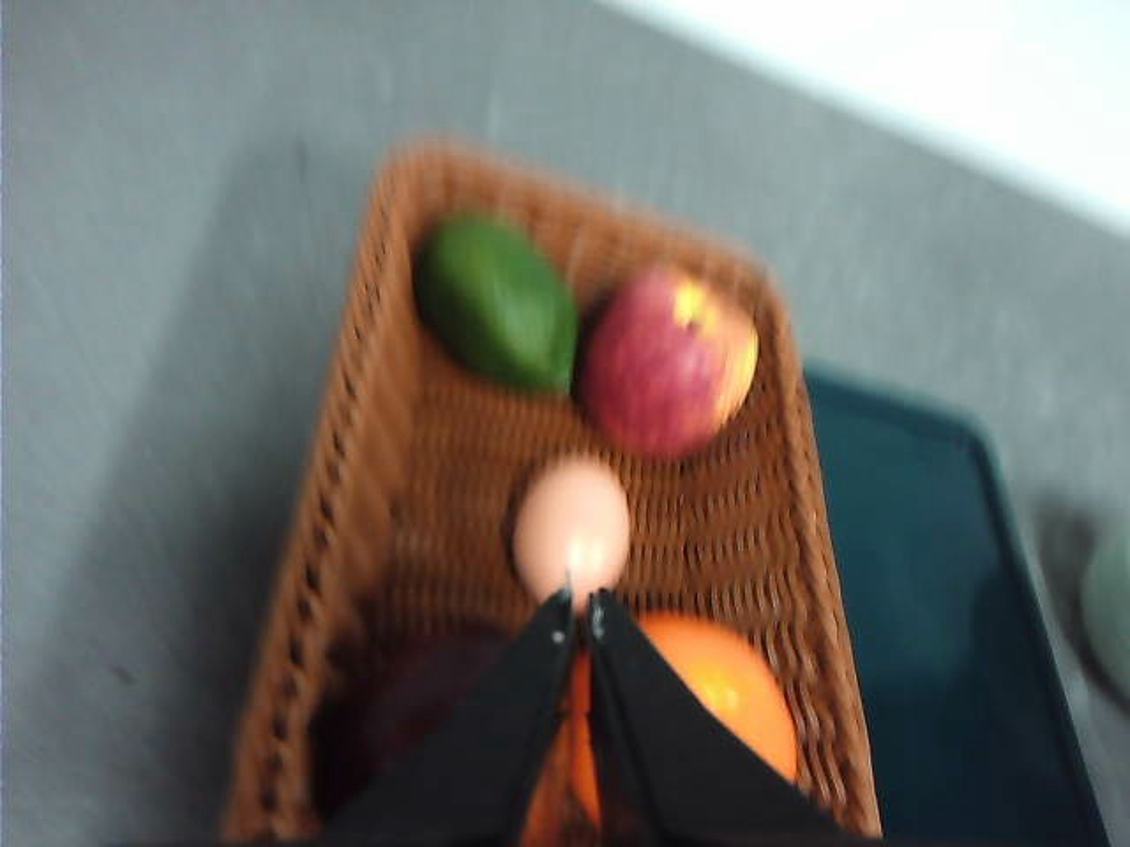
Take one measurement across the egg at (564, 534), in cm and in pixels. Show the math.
Real span ≈ 4.3 cm
Opposite edges: (514, 534), (629, 534)
Apparent span = 629 - 514 = 115 px
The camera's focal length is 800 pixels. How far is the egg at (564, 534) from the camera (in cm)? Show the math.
Distance from the camera = focal length · real span / apparent span = 800 · 4.3 / 115 = 29.9 cm
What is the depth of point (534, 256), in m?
0.33
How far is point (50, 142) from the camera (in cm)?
33.1
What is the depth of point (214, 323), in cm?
32.1
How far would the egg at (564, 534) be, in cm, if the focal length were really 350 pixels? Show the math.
Distance from the camera = focal length · real span / apparent span = 350 · 4.3 / 115 = 13.1 cm
